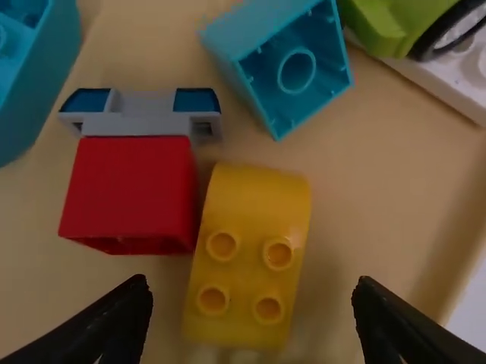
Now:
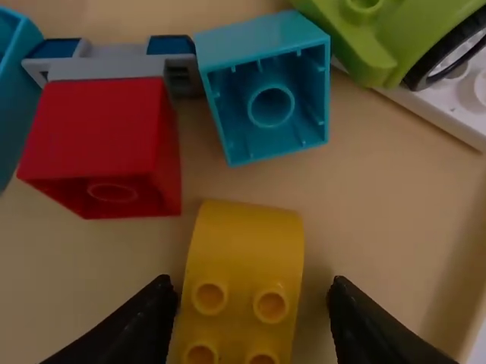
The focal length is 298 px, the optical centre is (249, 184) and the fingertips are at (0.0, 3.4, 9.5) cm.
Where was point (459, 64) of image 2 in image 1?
[465, 38]
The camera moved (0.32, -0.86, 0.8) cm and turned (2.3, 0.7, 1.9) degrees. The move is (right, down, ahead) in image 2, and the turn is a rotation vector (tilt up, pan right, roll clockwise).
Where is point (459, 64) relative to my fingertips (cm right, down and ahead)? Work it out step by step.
In image 1: (465, 38)
Lens distortion: small
Corrected for the turn = (465, 38) rotated by (-2.3, -0.7, -1.9) degrees = (451, 47)
Shift in y = 47 - 64 = -17 px
Pixels from centre = 47 - 184 = -137 px
Depth = (focal length * move down - pixels from centre * move ahead) / shift = (298 * (-0.86) - (-137) * 0.8) / (-17) = (-256.28 - (-109.6)) / (-17) = -146.68 / (-17) = 8.6 cm
Right of the camera ~ 6.2 cm
Down from the camera ~ -3.5 cm
From the fingertips = (right, down, depth) - fingertips = (6.2, -3.5, 8.6) - (0.0, 3.4, 9.5) = (6.2, -6.9, -0.9) cm
Would closing now pinch that exact spot? no
